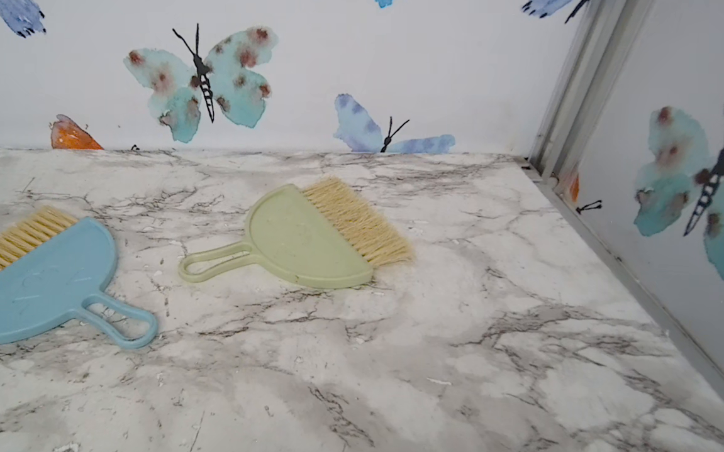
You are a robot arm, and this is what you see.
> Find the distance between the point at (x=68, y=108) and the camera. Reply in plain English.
The point at (x=68, y=108) sits about 403 mm away.
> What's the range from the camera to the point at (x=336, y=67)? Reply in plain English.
Approximately 442 mm.
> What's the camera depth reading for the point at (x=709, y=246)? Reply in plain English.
It's 373 mm away.
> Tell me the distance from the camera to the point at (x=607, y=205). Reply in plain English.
Around 469 mm.
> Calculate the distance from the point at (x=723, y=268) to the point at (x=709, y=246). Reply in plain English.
Straight line: 19 mm.
